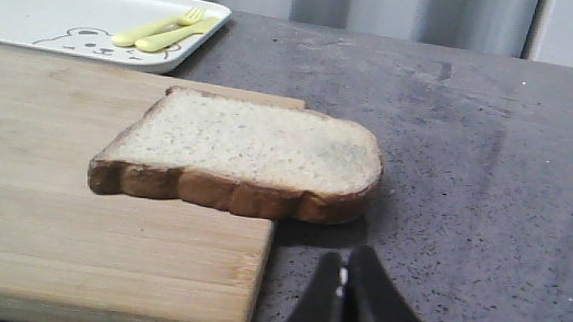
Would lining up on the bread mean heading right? no
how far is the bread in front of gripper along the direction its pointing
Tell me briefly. Approx. 159 mm.
